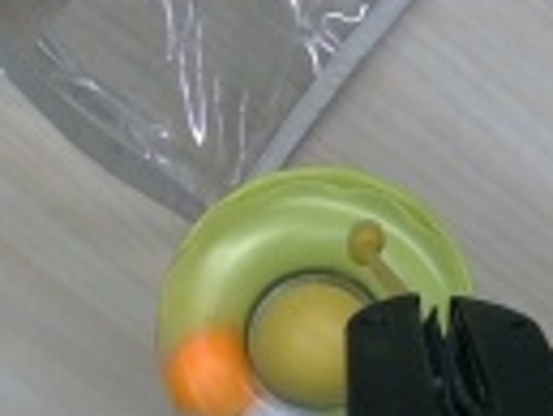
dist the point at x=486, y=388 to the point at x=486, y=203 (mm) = 342
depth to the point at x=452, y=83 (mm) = 426
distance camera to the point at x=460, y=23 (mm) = 429
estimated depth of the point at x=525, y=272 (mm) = 422
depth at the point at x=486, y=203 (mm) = 423
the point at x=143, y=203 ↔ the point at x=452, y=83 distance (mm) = 148
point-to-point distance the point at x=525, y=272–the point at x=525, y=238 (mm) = 16
